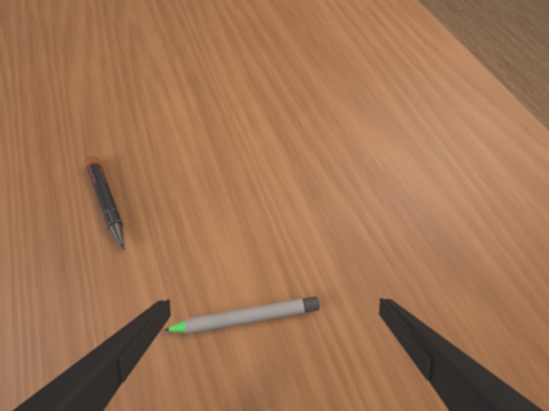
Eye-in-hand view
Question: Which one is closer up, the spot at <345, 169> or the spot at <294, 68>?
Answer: spot at <345, 169>

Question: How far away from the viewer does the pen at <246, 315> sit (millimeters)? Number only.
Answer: 157

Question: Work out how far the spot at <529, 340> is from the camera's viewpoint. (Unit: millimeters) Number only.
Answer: 154

